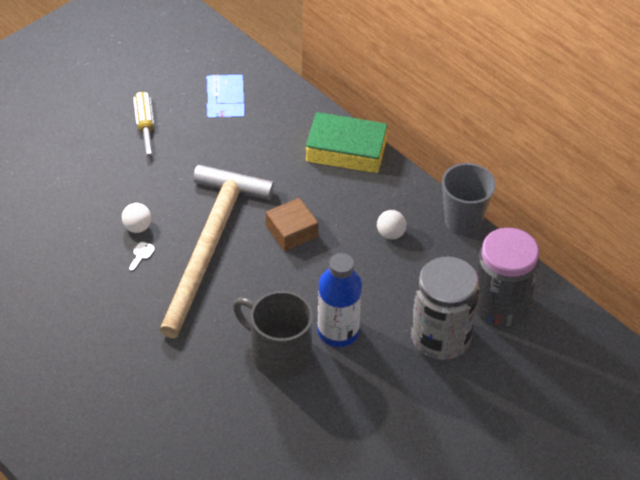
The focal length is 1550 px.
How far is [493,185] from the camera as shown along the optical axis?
6.870ft

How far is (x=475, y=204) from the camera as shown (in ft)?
6.82

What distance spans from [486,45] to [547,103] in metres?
0.14

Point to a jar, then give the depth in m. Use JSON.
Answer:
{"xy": [506, 276], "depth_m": 1.964}

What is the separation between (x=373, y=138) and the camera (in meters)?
2.21

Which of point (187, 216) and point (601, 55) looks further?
point (601, 55)

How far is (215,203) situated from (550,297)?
0.47 meters

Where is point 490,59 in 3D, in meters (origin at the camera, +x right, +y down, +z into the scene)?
(0.283, -0.299, 2.570)

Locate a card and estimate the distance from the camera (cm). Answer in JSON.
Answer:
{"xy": [225, 96], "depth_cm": 230.4}

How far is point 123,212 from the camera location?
2118 millimetres

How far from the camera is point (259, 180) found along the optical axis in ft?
7.10

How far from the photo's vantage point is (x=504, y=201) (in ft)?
9.06

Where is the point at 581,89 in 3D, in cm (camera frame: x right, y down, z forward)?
(41.1, -23.6, 243.5)

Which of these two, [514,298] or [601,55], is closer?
[514,298]

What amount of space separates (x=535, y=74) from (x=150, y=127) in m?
0.66

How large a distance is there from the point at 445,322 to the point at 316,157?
38.6 cm

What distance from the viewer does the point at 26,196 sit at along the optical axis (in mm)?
2172

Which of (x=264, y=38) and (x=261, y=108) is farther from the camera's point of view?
(x=264, y=38)

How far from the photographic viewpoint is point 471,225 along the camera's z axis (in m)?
2.12
